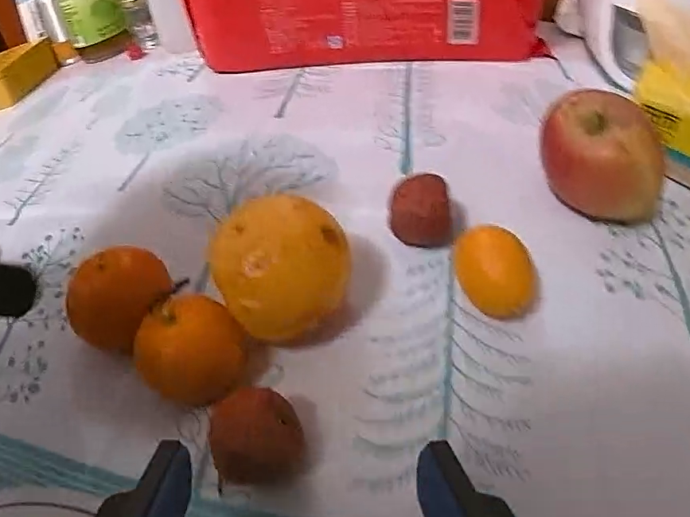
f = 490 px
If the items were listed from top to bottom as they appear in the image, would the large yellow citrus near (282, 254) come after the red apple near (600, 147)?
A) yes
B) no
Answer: A
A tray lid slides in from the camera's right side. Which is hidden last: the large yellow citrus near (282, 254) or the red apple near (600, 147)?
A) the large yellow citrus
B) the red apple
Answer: A
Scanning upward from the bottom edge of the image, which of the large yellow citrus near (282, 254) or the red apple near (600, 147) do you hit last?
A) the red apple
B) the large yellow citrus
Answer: A
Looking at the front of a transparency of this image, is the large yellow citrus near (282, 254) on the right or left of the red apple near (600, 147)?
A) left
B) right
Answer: A
